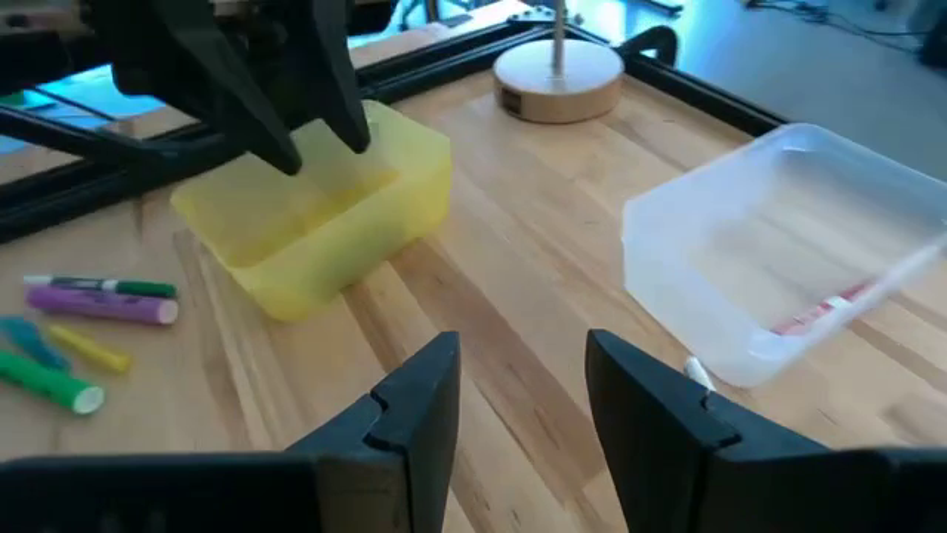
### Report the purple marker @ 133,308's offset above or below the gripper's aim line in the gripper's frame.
Go 9.8 cm down.

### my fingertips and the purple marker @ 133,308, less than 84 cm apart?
Yes.

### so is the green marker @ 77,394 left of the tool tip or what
Yes.

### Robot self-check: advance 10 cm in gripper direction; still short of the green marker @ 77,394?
Yes.

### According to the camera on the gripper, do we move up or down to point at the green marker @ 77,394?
Down, toward the green marker @ 77,394.

